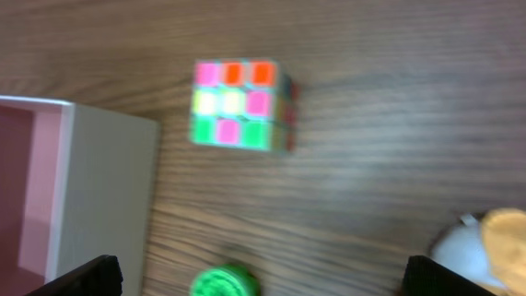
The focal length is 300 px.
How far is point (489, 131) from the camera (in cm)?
18.5
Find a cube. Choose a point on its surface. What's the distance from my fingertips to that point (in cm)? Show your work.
Where the fingertips would meet: pixel (257, 272), depth ≈ 9.5 cm
Cube: pixel (243, 107), depth ≈ 18.9 cm
Ahead = object depth − fingertip depth = 18.9 − 9.5 = 9.4 cm
Right of the fingertips ≈ -0.9 cm
Down from the fingertips ≈ -7.0 cm
Total distance = √(ahead² + right² + down²) = √(9.4² + (-0.9)² + (-7.0)²) = 11.8 cm
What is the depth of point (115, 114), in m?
0.23
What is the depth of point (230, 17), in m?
0.26
